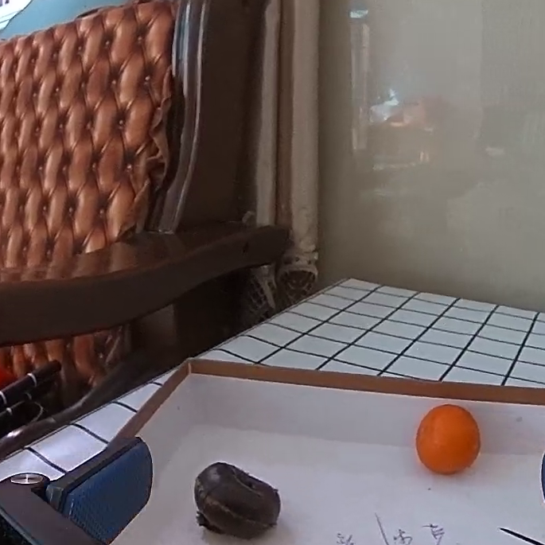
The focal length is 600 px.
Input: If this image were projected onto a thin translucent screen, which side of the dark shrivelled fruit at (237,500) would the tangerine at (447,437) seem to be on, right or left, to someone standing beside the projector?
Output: Right.
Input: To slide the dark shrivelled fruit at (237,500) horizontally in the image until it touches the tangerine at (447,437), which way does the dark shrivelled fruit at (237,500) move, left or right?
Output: Right.
